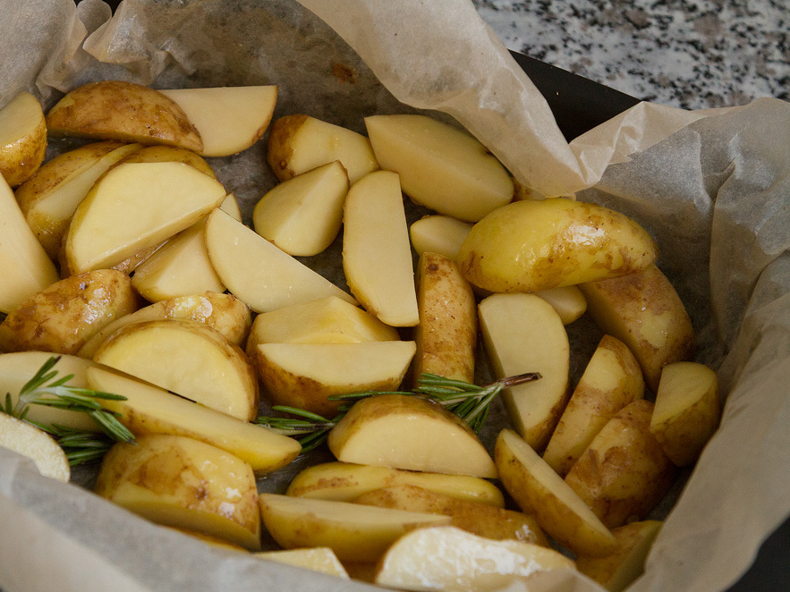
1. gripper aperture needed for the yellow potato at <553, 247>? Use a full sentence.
From the image, the width of the yellow potato at <553, 247> is estimated at 0.031 m.
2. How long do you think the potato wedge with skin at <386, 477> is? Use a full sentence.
A ruler laid along the potato wedge with skin at <386, 477> would read about 0.065 m.
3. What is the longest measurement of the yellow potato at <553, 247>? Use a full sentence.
In the real world, the longest dimension of the yellow potato at <553, 247> is about 0.068 m.
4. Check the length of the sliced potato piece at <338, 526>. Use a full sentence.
End to end, the sliced potato piece at <338, 526> spans about 0.055 m.
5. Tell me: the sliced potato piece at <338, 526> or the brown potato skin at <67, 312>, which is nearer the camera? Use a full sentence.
For the sliced potato piece at <338, 526> versus the brown potato skin at <67, 312>, closer to the camera is the sliced potato piece.
